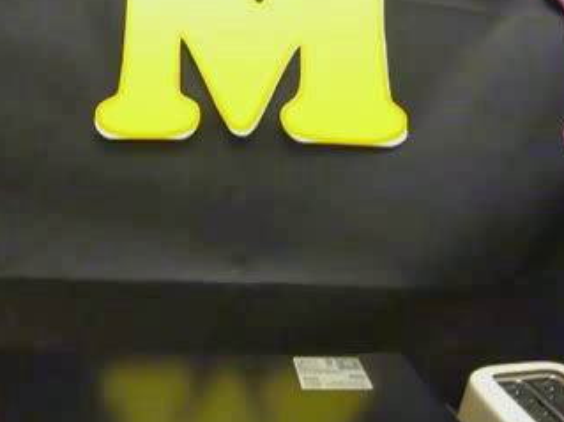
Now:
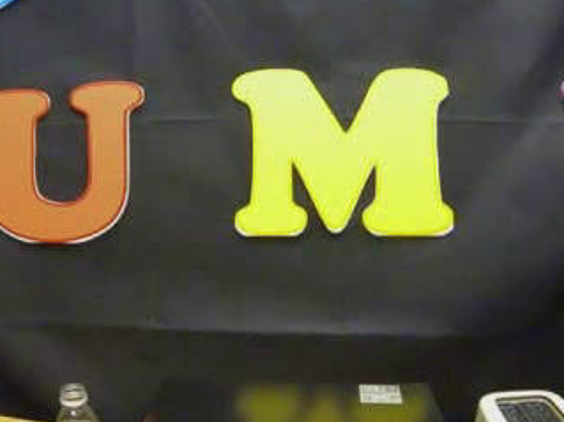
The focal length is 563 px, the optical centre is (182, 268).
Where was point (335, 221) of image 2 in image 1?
[240, 120]
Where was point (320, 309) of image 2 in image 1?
[218, 248]
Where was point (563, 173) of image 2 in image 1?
[545, 79]
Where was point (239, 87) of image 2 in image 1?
out of view
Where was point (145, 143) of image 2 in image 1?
out of view
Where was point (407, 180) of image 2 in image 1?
[344, 69]
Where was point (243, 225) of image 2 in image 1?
[107, 123]
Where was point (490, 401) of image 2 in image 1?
[486, 379]
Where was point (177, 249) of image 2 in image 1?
[14, 162]
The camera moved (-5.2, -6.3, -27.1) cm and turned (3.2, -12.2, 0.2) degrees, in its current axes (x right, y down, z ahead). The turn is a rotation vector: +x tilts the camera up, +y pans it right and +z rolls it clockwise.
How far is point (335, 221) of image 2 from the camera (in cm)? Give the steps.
In image 1: (240, 120)
Lens distortion: too large to triangulate
Estimated depth ≈ 83.2 cm
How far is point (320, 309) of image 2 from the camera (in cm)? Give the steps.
In image 1: (218, 248)
Lens distortion: too large to triangulate
Estimated depth ≈ 83.6 cm
